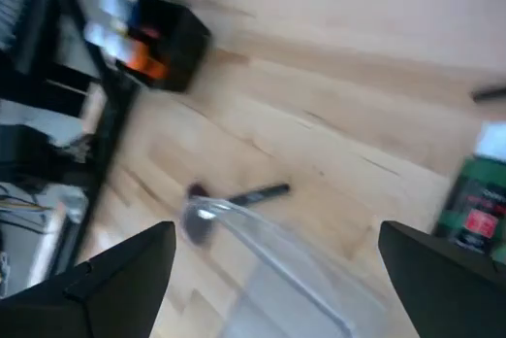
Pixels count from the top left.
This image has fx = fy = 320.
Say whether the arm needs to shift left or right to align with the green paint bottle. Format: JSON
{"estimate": "right"}
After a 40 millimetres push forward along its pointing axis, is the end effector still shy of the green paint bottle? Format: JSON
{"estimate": true}
